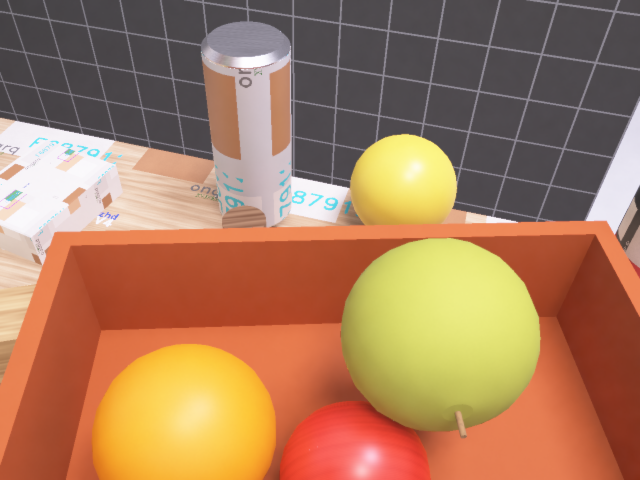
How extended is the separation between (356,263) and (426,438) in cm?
10.0

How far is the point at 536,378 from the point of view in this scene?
0.355m

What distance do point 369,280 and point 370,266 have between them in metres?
0.012

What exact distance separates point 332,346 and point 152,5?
57.5 centimetres

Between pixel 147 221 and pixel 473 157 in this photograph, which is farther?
pixel 473 157

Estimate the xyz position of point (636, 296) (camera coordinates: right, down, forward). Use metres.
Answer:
(0.156, 0.028, 0.306)

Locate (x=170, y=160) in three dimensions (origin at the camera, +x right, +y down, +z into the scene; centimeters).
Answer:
(-12.0, -6.4, 49.8)

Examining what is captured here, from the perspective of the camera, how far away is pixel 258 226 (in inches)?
15.73

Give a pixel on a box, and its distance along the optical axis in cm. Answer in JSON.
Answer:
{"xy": [51, 197], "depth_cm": 42.0}

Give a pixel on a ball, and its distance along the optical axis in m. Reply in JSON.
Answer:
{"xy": [403, 183], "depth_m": 0.389}

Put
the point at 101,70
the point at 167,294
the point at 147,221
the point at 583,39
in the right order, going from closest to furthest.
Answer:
the point at 167,294 < the point at 147,221 < the point at 583,39 < the point at 101,70

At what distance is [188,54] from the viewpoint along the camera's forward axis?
2.630ft

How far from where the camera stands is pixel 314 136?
2.740ft

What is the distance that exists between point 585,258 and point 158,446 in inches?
9.75

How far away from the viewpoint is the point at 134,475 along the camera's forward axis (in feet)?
0.801

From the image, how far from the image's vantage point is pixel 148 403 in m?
0.249

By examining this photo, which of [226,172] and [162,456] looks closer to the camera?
[162,456]

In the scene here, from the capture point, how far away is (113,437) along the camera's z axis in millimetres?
249

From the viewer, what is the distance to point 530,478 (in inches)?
12.31
